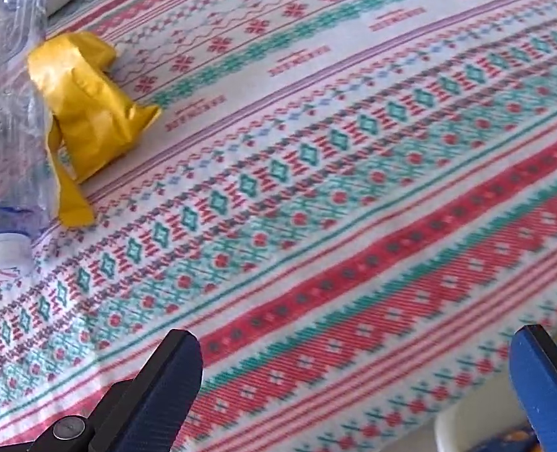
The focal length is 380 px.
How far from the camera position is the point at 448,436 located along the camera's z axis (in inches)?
7.74

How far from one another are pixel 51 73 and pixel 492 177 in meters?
0.256

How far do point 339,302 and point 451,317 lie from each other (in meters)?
0.050

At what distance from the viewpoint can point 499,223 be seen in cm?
18.5

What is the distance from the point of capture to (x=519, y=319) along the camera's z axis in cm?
16.6

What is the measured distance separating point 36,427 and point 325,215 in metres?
0.207

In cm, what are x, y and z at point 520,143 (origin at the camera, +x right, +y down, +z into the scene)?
(12.5, -4.3, 19.9)

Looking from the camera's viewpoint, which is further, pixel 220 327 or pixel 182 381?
pixel 220 327

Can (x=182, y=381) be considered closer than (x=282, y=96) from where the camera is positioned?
Yes

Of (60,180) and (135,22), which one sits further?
(135,22)

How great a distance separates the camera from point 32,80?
232 mm

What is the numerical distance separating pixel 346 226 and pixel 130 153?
5.66 inches

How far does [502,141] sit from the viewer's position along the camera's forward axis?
202 mm

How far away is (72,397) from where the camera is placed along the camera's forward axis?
20.7 cm

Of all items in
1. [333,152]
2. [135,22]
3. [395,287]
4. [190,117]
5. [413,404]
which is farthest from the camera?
[135,22]

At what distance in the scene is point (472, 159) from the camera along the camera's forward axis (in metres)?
0.202

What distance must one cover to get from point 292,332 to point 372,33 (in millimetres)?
188

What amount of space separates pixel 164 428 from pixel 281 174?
0.159m

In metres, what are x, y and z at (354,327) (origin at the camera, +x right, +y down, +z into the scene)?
(0.032, 0.045, 0.186)

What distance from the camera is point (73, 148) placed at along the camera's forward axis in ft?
0.810

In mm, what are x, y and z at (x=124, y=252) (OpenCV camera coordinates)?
(-87, 15, 233)

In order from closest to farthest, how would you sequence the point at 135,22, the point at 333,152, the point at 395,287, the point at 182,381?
the point at 182,381 → the point at 395,287 → the point at 333,152 → the point at 135,22

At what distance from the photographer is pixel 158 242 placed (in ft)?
0.753
